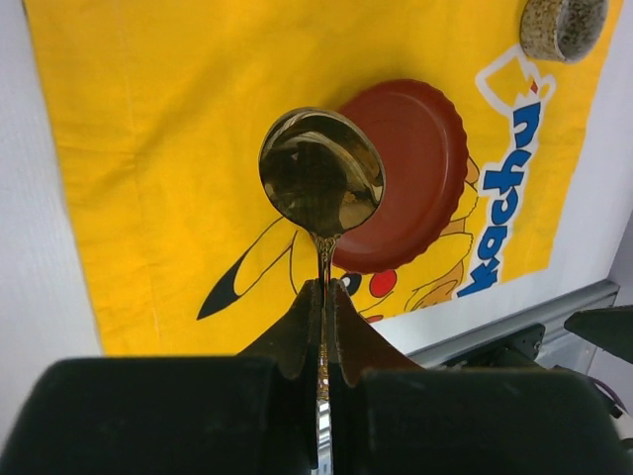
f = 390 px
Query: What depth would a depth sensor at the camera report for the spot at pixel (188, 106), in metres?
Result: Depth: 0.257 m.
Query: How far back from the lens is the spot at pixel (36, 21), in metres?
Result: The depth is 0.208 m.
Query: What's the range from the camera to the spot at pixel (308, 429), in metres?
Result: I'd say 0.059 m.
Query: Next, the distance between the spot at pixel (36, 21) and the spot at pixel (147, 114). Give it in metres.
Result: 0.070 m
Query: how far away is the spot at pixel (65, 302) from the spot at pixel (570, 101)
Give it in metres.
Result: Around 0.531 m.
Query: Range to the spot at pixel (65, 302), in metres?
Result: The spot at pixel (65, 302) sits about 0.273 m away.
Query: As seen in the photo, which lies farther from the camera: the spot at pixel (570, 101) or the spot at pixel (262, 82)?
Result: The spot at pixel (570, 101), I'd say.
